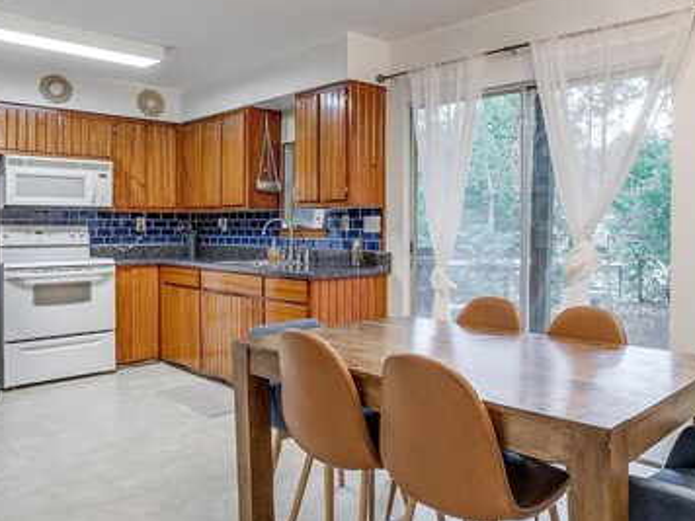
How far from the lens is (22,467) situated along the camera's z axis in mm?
3443

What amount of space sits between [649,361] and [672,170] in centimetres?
134

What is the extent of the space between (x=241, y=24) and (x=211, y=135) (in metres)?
1.77

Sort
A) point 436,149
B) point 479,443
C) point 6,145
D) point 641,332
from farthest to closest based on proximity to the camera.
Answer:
point 6,145 → point 436,149 → point 641,332 → point 479,443

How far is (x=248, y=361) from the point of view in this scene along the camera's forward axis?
241 centimetres

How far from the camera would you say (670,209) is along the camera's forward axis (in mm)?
2835

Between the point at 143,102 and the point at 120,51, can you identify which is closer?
the point at 120,51

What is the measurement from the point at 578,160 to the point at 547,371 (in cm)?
164

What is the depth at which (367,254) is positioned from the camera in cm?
445

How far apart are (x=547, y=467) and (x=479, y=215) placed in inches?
87.6

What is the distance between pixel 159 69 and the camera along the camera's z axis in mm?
5253

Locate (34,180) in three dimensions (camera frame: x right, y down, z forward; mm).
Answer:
(-2439, -652, 5236)

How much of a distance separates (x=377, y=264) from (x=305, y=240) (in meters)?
0.96

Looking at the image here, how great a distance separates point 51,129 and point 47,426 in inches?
101

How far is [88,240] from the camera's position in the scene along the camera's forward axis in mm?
5765

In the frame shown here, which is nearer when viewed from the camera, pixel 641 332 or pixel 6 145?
pixel 641 332

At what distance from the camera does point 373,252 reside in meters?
4.42

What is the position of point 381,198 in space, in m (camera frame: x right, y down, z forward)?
(0.26, -0.45, 4.32)

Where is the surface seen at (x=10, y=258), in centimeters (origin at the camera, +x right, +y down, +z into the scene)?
(-258, -3, 521)

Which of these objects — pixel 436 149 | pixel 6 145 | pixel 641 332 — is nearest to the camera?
pixel 641 332

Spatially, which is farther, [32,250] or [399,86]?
[32,250]

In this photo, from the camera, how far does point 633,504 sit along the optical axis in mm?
1441

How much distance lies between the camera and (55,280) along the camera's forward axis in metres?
5.04
